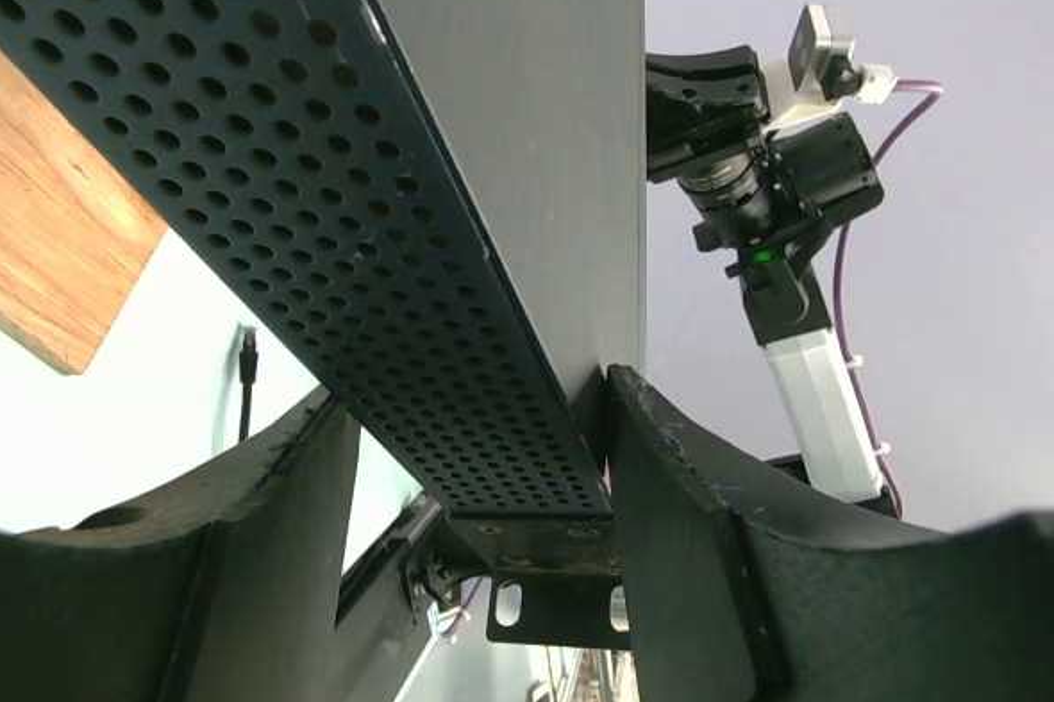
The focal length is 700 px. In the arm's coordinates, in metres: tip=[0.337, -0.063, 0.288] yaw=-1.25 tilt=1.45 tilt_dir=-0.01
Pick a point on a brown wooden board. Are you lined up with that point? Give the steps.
Brown wooden board: at (27, 224)
Going straight down, the gripper lands at: (479, 379)
Error right in the image ≈ 0.070 m, after correcting for the viewing angle (in raw pixels, the point is left of the landing spot)
Error up in the image ≈ 0.114 m
Image right, in the arm's axes = (cos(yaw), sin(yaw)) = (cos(-1.25), sin(-1.25)) = (0.315, -0.949)
Image up, in the arm's axes = (-sin(yaw), cos(yaw)) = (0.949, 0.315)
Move = error right × image right + error up × image up = 0.070 × (0.315, -0.949) + 0.114 × (0.949, 0.315) = (0.130, -0.031) m
Target = tip + move = (0.337, -0.063) + (0.130, -0.031) = (0.467, -0.094) m
Distance to move = √(0.130² + (-0.031)²) = 0.134 m
Lined up (within 0.02 m)? 0.134 ≥ 0.02, so no
